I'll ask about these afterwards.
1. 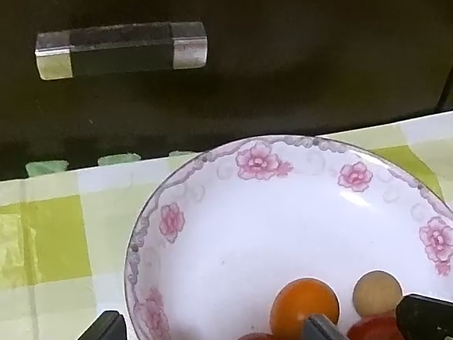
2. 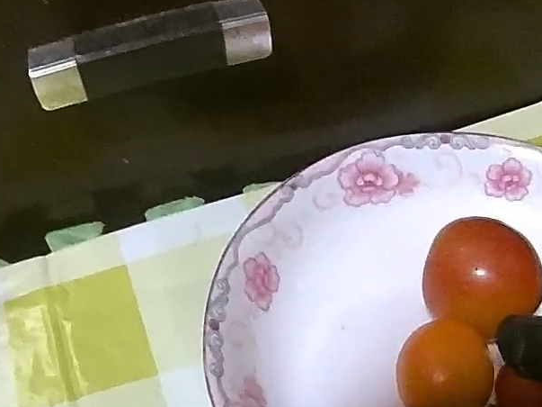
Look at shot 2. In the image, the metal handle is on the left.
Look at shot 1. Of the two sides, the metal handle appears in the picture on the left.
